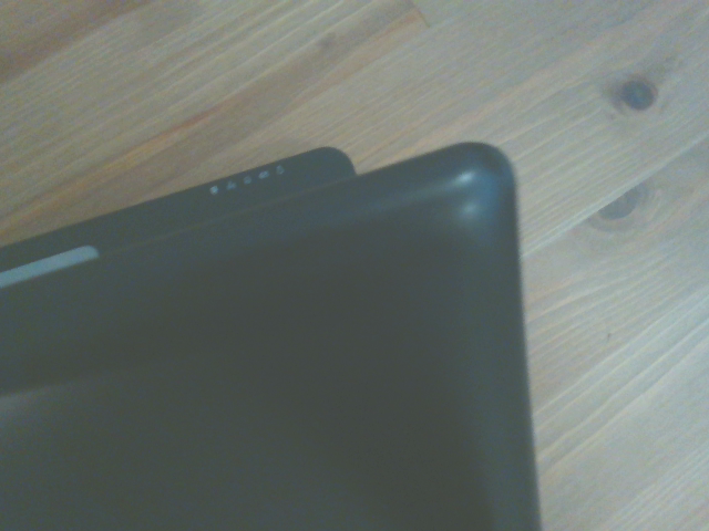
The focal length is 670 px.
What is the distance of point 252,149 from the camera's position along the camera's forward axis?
24.2 centimetres

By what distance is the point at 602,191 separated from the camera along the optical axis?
25.8 centimetres

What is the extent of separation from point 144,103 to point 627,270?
0.618 feet

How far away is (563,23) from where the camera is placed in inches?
10.39

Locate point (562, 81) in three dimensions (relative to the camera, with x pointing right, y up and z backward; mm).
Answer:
(81, 74, -261)

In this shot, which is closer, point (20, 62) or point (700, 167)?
point (20, 62)

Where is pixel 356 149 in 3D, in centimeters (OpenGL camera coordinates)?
(0.2, 4.6, -24.8)

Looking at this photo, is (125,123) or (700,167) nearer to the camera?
(125,123)

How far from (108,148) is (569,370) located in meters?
0.184

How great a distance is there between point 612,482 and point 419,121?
15.1 cm

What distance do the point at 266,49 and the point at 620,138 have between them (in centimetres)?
13.9

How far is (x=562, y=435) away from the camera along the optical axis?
246mm

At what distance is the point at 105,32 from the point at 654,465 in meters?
0.253

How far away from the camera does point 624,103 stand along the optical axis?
26.3cm

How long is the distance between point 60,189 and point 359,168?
0.343 ft

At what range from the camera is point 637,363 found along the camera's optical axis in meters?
0.252

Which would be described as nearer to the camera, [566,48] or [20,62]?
[20,62]

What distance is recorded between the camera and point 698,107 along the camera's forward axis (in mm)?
267

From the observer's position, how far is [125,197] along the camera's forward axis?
23.5 cm

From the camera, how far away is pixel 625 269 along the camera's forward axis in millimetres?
256

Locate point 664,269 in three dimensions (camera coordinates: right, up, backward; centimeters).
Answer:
(11.9, 0.2, -25.8)
